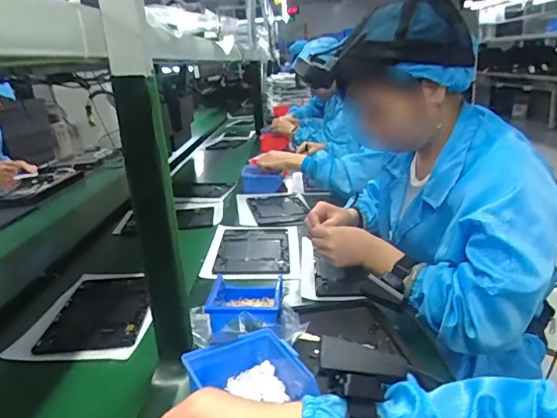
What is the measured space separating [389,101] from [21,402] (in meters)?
0.810

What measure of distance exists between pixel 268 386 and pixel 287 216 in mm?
647

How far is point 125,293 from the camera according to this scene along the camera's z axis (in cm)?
85.9

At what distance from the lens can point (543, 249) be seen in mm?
604

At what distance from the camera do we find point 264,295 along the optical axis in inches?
30.32

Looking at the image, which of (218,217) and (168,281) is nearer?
(168,281)

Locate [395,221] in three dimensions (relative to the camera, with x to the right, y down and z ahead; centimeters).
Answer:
(22.2, 2.3, 86.8)

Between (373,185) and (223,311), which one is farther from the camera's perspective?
(373,185)

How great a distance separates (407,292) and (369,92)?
0.312 metres

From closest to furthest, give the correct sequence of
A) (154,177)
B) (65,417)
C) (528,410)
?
(528,410), (154,177), (65,417)

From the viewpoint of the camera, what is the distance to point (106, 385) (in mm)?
644

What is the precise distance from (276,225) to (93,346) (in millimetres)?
548

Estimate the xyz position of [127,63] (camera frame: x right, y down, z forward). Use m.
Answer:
(-0.169, -0.163, 0.514)

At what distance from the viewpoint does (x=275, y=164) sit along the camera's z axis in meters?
1.355

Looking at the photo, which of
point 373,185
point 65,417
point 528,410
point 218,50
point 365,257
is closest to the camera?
point 528,410

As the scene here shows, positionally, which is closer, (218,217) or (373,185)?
(373,185)

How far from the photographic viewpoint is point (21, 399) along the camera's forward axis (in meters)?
0.812

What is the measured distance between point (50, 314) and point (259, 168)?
74.8cm

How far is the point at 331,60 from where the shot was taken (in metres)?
0.718

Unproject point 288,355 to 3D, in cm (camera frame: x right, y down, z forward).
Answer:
(1.2, 17.7, 55.7)

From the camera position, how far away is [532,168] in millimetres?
632

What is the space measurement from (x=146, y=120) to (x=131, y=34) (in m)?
0.095

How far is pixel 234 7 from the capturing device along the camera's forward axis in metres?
2.410
